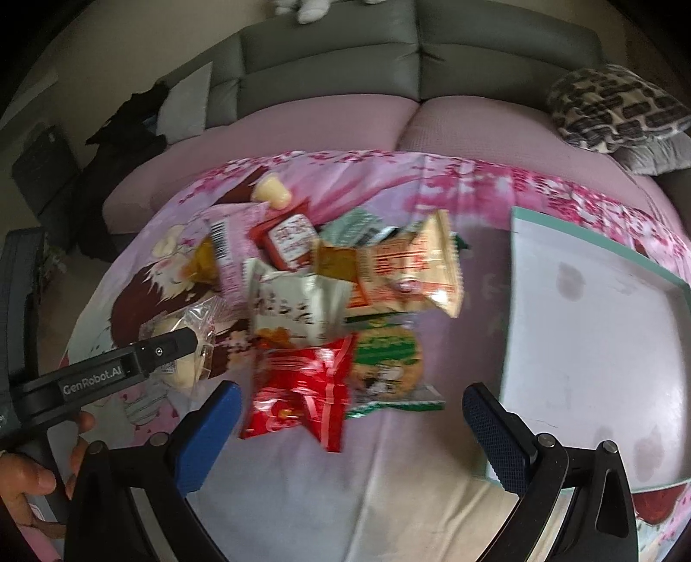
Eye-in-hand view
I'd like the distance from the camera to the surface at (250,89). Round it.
Maybe 31 in.
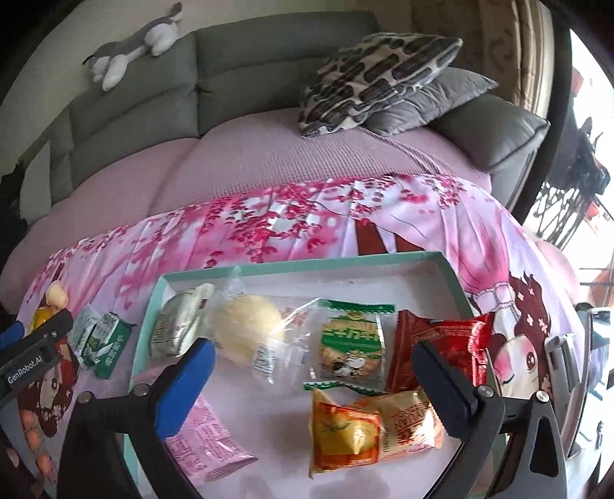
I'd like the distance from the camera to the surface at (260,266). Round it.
Maybe 8 in.
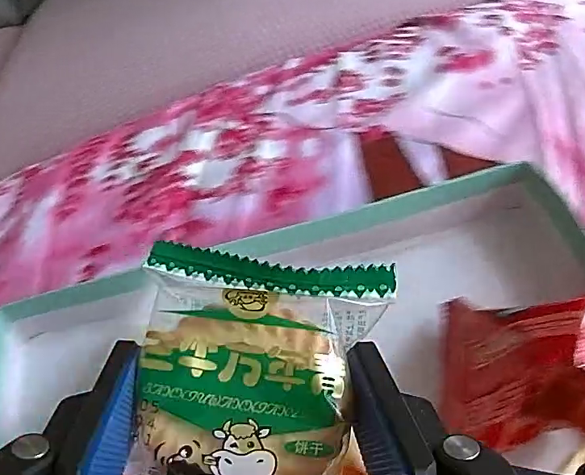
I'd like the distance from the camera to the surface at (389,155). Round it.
Maybe 11 in.
